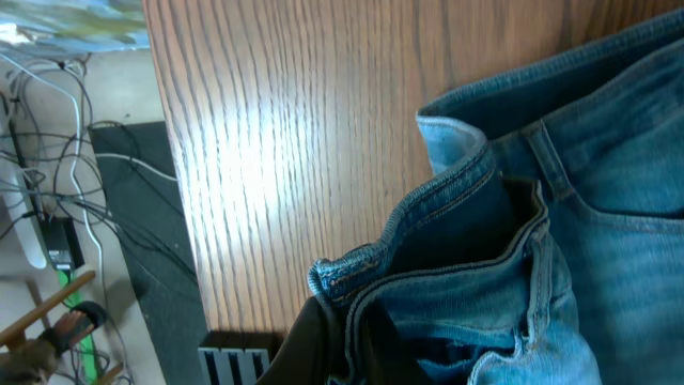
Is it pixel (39, 47) or pixel (323, 83) that's closer to the camera? Tell me briefly.
=> Closer: pixel (323, 83)
Are the camera and pixel (190, 63) separated by more than 20 inches?
=> no
What distance is there between pixel (295, 303) and pixel (190, 63)? Tell me briefly.
=> roughly 7.5 inches
